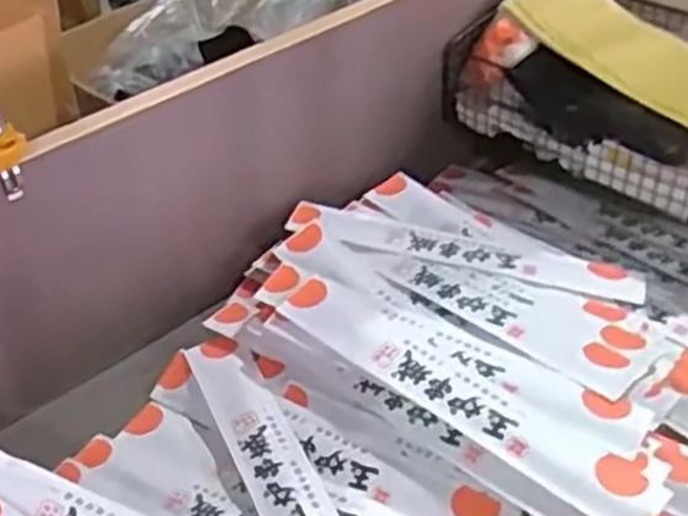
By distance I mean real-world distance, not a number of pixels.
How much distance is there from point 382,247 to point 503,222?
0.134 metres

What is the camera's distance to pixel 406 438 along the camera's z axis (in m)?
0.583

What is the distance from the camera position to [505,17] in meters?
0.803

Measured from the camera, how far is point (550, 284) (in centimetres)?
68.0

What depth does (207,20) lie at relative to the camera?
997 mm

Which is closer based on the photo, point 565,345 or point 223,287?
point 565,345

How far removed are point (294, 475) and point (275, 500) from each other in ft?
0.075

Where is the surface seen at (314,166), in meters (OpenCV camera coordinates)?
(-0.027, -0.076, 0.742)

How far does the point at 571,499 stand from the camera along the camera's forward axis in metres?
0.527

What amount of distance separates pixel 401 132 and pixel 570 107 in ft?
0.470

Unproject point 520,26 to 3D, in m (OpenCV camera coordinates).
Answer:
(0.150, -0.199, 0.797)

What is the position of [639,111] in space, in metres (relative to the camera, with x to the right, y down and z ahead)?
(0.237, -0.117, 0.750)

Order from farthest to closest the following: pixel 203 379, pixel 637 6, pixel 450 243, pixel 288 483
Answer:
pixel 637 6 > pixel 450 243 > pixel 203 379 > pixel 288 483

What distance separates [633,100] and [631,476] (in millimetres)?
335

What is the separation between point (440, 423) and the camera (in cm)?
57.2

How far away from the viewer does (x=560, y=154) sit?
789 mm

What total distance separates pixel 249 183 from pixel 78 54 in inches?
13.58

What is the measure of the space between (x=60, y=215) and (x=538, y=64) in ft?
1.433

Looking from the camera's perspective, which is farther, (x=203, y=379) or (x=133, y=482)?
(x=203, y=379)

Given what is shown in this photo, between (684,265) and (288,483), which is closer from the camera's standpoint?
(288,483)

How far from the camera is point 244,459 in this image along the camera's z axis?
580 mm

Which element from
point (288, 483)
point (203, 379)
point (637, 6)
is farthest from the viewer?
point (637, 6)

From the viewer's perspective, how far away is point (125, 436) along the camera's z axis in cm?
61.7
